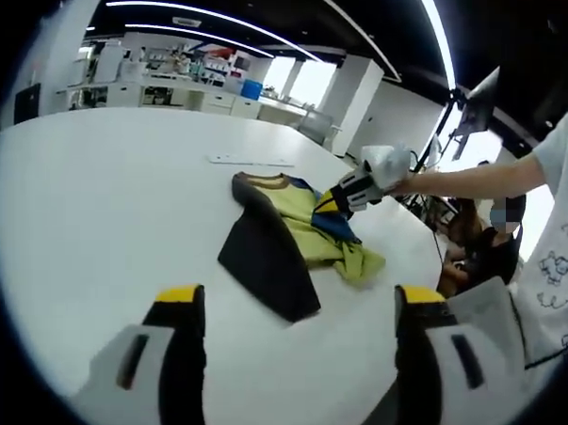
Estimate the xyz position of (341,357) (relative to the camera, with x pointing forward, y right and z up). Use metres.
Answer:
(0.192, 0.067, -0.183)

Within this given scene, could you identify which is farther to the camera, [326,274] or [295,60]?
[295,60]

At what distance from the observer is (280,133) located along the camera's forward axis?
103.2 centimetres

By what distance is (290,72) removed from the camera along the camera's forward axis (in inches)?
219.73

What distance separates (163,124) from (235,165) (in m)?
0.38

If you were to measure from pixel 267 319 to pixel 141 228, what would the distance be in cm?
22.0

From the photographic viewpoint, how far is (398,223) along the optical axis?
1.998ft

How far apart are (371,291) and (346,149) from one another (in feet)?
16.47

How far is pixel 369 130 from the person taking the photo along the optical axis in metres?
4.74

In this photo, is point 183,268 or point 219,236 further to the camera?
point 219,236

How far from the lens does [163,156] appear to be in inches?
16.39

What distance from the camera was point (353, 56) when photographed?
3438 millimetres

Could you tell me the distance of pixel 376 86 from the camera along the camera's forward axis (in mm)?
3816

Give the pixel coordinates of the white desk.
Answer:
(103,200)

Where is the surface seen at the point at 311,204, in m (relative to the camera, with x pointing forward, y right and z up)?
(0.480, 0.066, 0.019)

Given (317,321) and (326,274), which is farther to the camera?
(326,274)

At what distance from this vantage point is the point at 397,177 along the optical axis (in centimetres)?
28.8

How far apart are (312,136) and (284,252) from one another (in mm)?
2936
